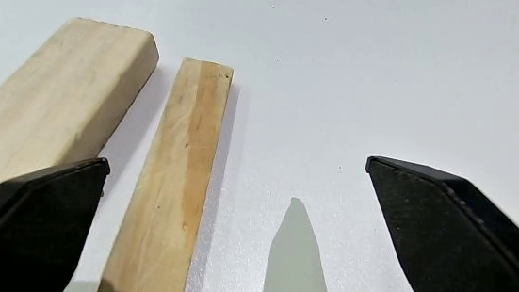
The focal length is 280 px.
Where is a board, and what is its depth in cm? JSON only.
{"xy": [144, 275], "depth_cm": 8.8}
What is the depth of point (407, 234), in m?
0.079
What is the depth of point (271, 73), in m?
0.158
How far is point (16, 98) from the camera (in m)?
0.113
